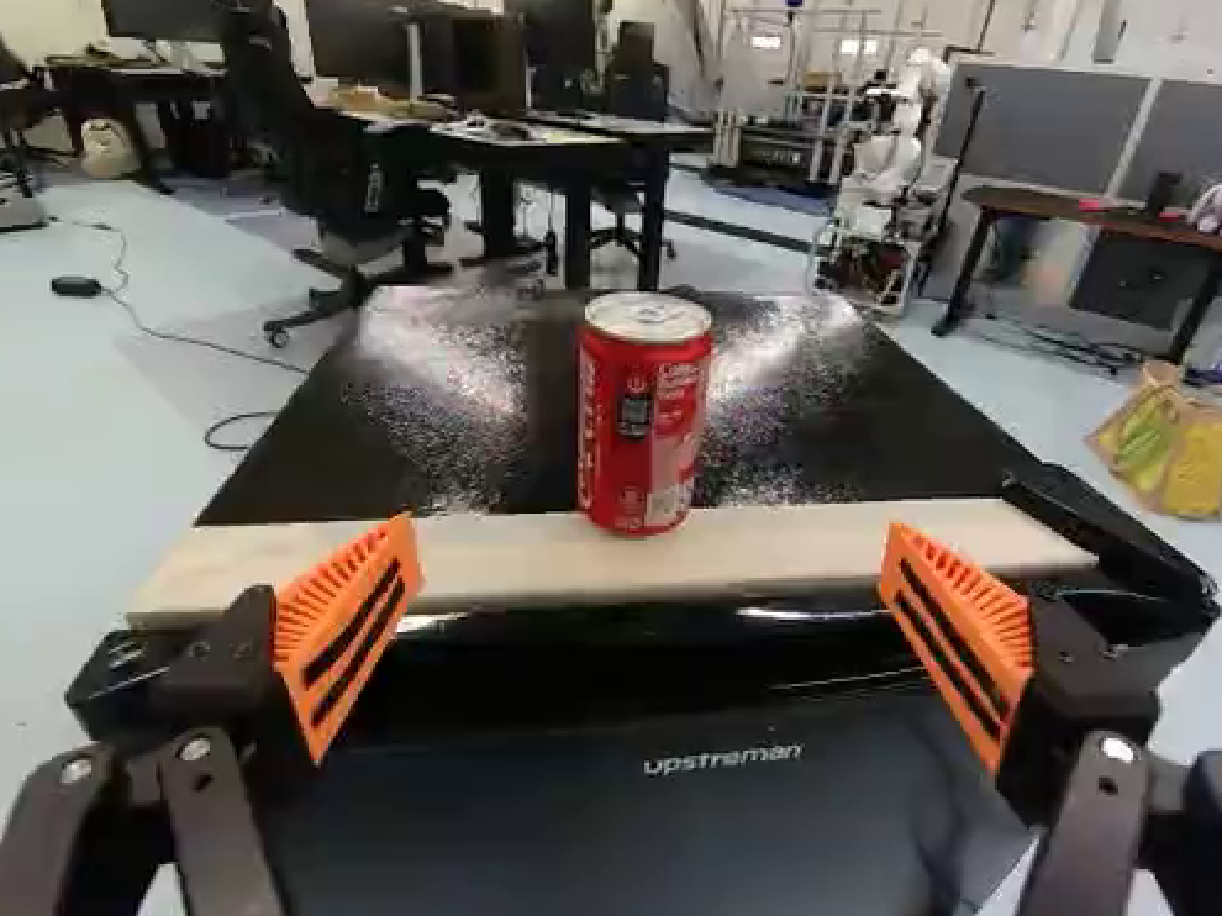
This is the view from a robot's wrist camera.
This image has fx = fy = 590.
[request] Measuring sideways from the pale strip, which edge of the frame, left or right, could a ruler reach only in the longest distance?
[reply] left
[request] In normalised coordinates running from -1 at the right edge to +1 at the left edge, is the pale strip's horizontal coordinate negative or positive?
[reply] negative
